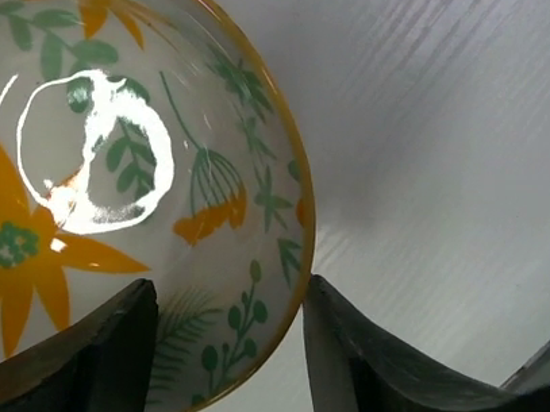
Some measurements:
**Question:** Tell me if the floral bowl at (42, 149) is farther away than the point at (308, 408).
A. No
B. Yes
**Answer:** A. No

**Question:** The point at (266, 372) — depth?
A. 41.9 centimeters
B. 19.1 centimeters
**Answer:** B. 19.1 centimeters

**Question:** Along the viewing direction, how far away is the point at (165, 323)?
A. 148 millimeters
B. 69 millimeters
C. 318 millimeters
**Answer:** A. 148 millimeters

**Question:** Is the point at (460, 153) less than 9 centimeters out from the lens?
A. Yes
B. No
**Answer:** B. No

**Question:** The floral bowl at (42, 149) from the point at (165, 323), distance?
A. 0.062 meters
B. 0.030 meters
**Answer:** A. 0.062 meters

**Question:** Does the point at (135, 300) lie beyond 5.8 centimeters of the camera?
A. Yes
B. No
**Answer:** A. Yes

